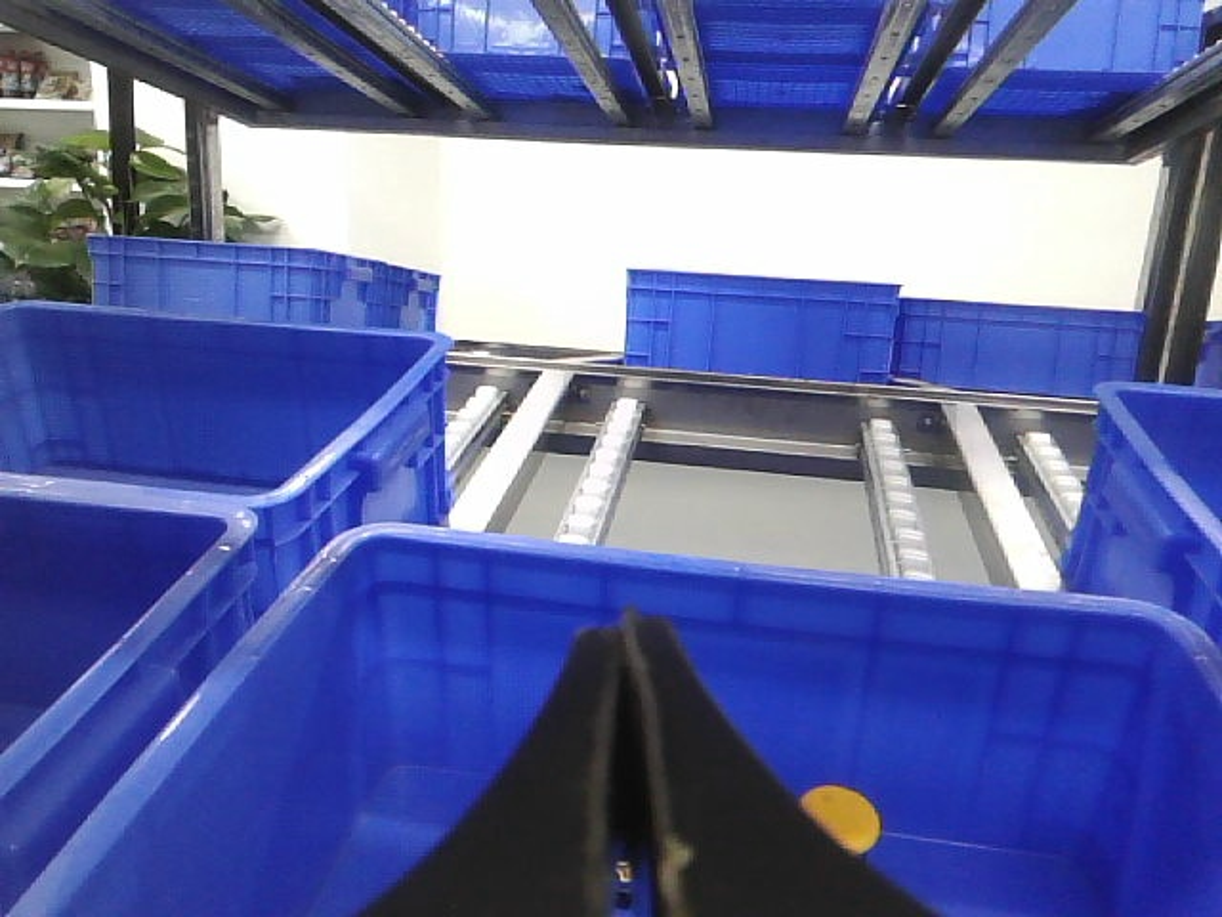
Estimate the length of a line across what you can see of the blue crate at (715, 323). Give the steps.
Actual size ≈ 40.1 cm
Opposite edges: (626, 319), (893, 334)
Apparent size = √((893 − 626)² + (334 − 319)²) = 267 px
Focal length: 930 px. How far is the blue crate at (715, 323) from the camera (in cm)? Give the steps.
Depth = focal length × actual size ÷ apparent size = 930 × 40.1 ÷ 267 = 139.7 cm
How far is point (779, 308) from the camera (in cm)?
141.0
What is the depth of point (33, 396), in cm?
86.0
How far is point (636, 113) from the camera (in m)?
1.882
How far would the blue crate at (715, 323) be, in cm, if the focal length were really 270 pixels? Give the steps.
Depth = focal length × actual size ÷ apparent size = 270 × 40.1 ÷ 267 = 40.6 cm
